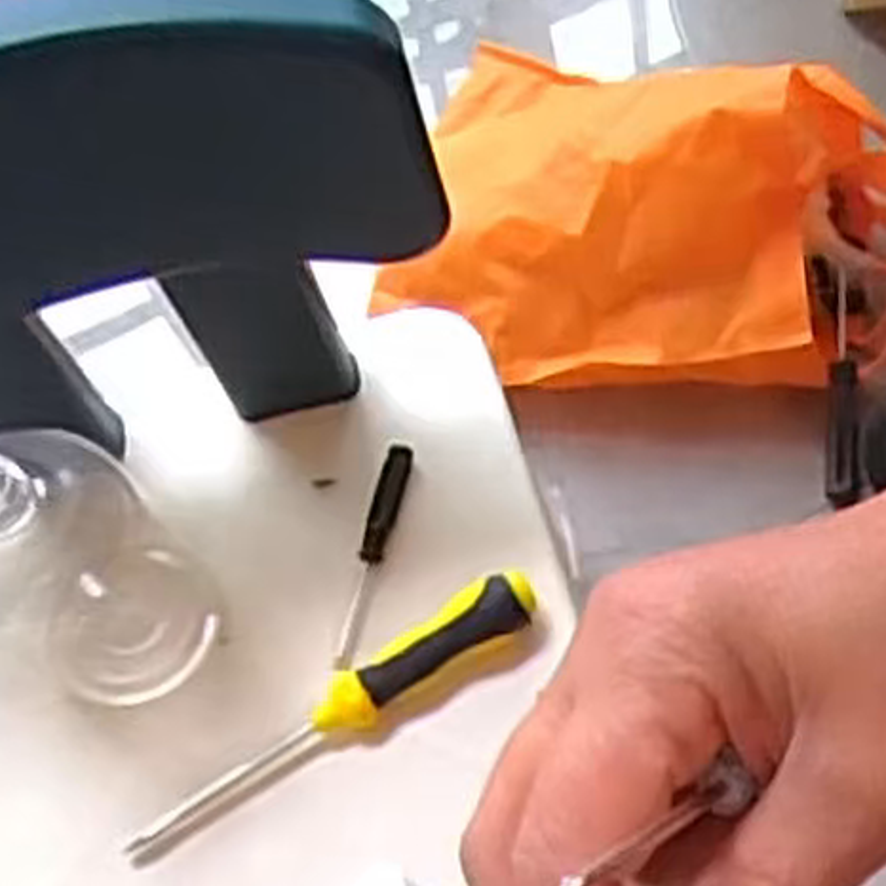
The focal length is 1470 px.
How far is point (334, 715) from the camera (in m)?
0.50
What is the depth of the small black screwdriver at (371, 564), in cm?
54.6
